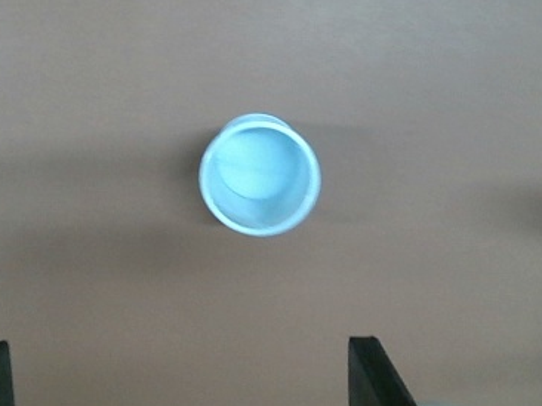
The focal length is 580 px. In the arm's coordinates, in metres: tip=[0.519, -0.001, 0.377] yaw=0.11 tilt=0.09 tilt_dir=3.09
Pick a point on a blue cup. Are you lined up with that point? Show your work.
Blue cup: at (259, 175)
Going straight down, the gripper lands at: (239, 167)
Error right in the picture ≈ 0.019 m
Error up in the picture ≈ -0.007 m
Picture right, in the arm's axes = (cos(yaw), sin(yaw)) = (cos(0.11), sin(0.11)) = (0.994, 0.110)
Picture up, in the arm's axes = (-sin(yaw), cos(yaw)) = (-0.110, 0.994)
Move = error right × picture right + error up × picture up = 0.019 × (0.994, 0.110) + (-0.007) × (-0.110, 0.994) = (0.020, -0.005) m
New position = tip + move = (0.519, -0.001) + (0.020, -0.005) = (0.539, -0.006) m
Distance to move = √(0.020² + (-0.005)²) = 0.021 m
Lined up (within 0.02 m)? 0.021 ≥ 0.02, so no
